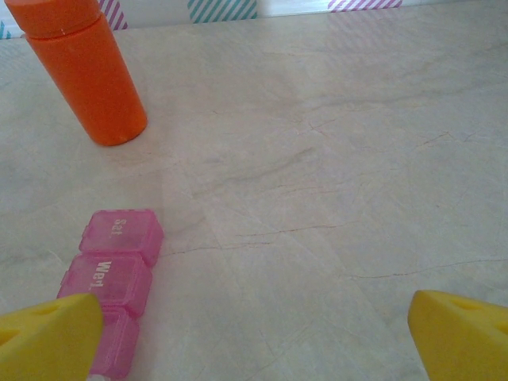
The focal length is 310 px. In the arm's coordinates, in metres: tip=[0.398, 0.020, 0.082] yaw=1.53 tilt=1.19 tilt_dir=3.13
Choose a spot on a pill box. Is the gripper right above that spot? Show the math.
Pill box: at (115, 278)
Where the gripper would land: (267, 366)
Offset right in the image ≈ -0.075 m
Offset up in the image ≈ 0.037 m
Image right, in the arm's axes = (cos(yaw), sin(yaw)) = (cos(1.53), sin(1.53)) = (0.041, 0.999)
Image up, in the arm's axes = (-sin(yaw), cos(yaw)) = (-0.999, 0.041)
Move = offset right * image right + offset up * image up = -0.075 * (0.041, 0.999) + 0.037 * (-0.999, 0.041) = (-0.040, -0.073) m
Target = tip + move = (0.398, 0.020) + (-0.040, -0.073) = (0.358, -0.053) m
Length of the move = sqrt((-0.040)^2 + (-0.073)^2) = 0.083 m
Lined up (within 0.02 m)? 0.083 >= 0.02, so no
